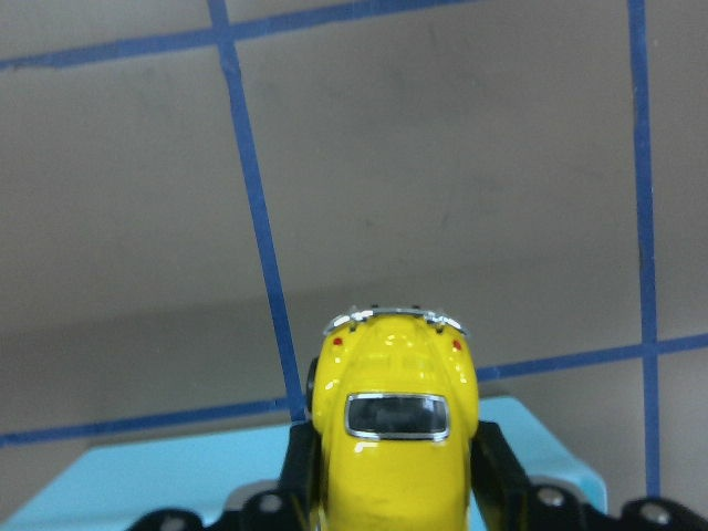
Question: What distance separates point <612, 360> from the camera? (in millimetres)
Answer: The camera's distance to point <612, 360> comes out to 343 millimeters.

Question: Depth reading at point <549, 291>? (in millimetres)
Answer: Looking through the camera, point <549, 291> is about 332 millimeters away.

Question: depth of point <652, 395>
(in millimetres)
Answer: From the viewpoint of this photo, point <652, 395> is 348 millimeters away.

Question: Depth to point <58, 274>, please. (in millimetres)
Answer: Point <58, 274> is at a depth of 329 millimeters.

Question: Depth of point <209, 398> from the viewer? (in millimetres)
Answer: Point <209, 398> sits 348 millimeters from the camera.

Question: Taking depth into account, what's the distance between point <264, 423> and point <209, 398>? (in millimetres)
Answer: distance from point <264, 423> to point <209, 398> is roughly 41 millimeters

